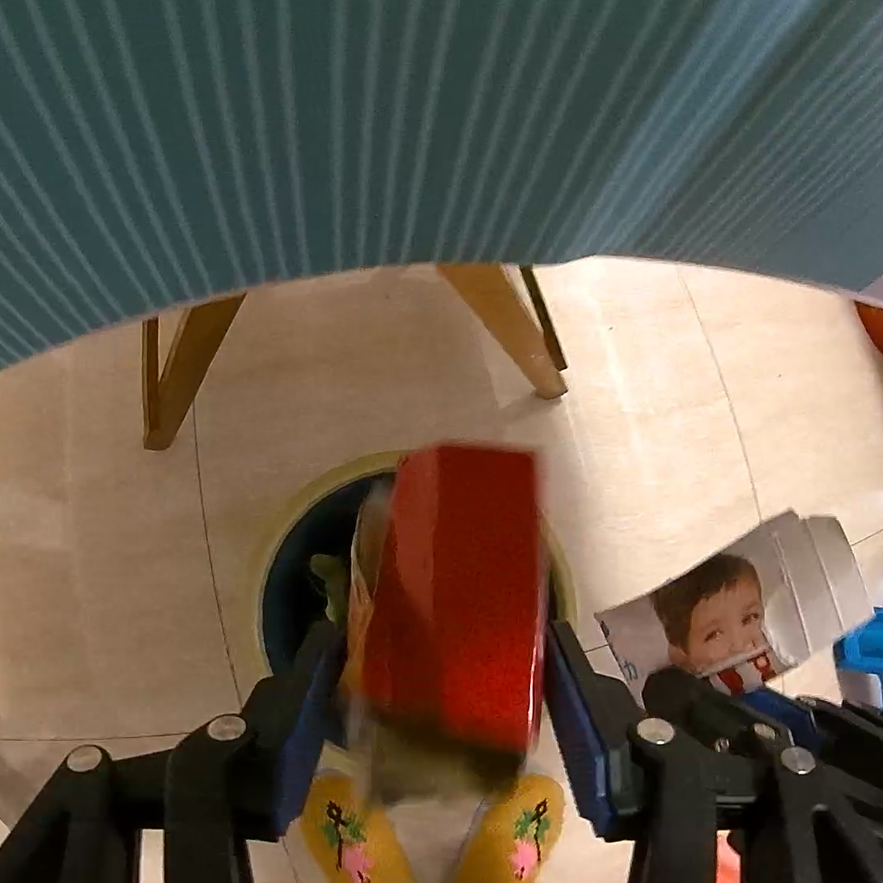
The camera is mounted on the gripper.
- the red carton @ (x=456, y=625) actual length: 6.1 centimeters
- estimated width of the red carton @ (x=456, y=625): 3.6 centimeters
